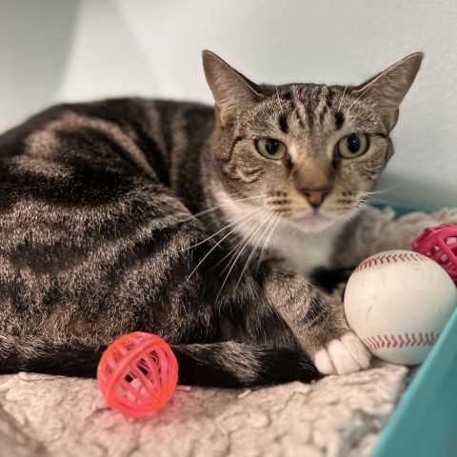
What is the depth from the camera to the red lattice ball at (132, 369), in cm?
30.8
